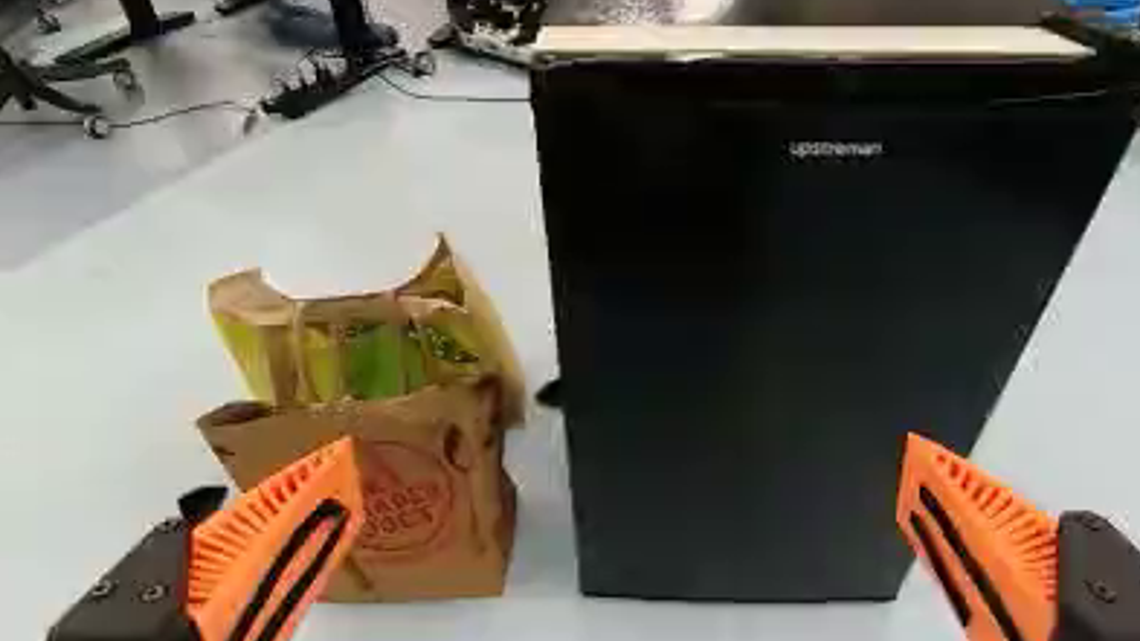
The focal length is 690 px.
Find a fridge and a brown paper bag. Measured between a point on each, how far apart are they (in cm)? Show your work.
Fridge: at (825, 337), depth ≈ 64.9 cm
Brown paper bag: at (404, 456), depth ≈ 90.0 cm
Gap across the image ≈ 50.3 cm
Depth gap = 90.0 − 64.9 = 25.1 cm
Straight-line distance = √(gap across the image² + depth gap²) = √(50.3² + 25.1²) = 56.2 cm
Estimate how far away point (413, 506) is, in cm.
92.5
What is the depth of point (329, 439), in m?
0.88
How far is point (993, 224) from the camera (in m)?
0.56
